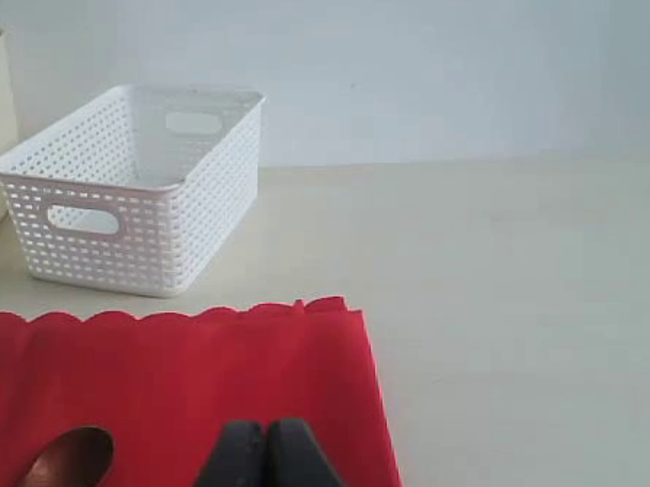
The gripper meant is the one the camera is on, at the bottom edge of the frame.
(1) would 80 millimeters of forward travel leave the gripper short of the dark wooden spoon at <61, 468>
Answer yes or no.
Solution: Yes
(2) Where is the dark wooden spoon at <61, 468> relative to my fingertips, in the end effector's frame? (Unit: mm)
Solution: 96 to the left, 144 down and 205 forward
